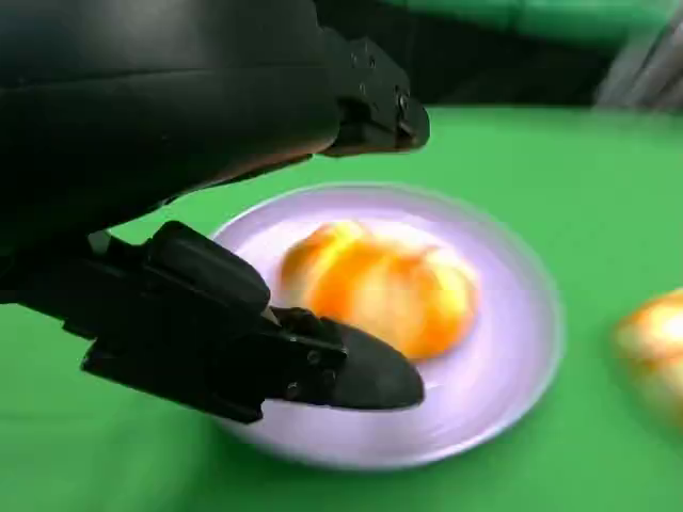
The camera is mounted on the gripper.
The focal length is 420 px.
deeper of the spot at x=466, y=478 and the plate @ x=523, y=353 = The plate @ x=523, y=353
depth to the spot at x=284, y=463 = 7 in
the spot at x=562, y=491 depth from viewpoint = 7 in
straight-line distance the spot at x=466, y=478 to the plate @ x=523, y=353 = 3 in
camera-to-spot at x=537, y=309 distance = 9 in
